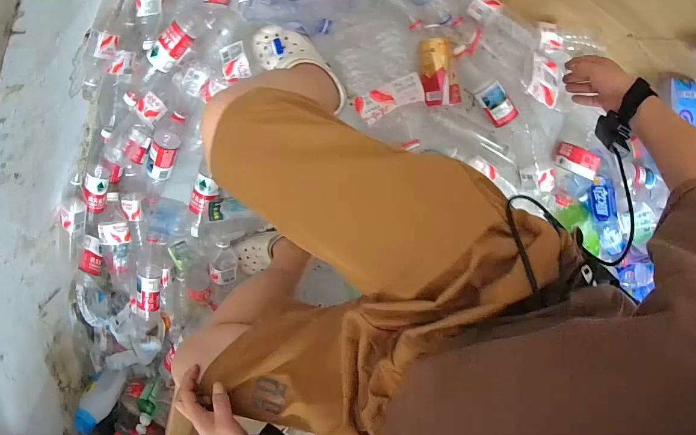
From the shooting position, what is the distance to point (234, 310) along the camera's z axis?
0.571 meters

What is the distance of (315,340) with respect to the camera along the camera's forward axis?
464 millimetres

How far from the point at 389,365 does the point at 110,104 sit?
2.394 feet

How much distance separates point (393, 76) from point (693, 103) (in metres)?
0.677

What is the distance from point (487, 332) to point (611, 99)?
343mm

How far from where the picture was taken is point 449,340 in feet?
1.106

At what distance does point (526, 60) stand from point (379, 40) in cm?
31.7

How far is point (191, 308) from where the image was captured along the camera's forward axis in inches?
34.01

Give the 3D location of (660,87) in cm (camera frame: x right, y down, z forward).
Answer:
(71.9, -29.9, 59.4)

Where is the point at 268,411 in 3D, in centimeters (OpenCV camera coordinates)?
(-11.4, 25.3, 43.3)

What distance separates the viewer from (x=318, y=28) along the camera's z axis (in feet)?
2.182

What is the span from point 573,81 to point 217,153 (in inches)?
19.63

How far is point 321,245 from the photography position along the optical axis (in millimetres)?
357

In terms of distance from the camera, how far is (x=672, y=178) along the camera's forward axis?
273mm

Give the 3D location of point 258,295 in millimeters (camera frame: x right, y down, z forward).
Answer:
(-158, 135, 622)

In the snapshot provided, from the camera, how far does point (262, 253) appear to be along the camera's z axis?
79.1 centimetres

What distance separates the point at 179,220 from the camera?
31.22 inches
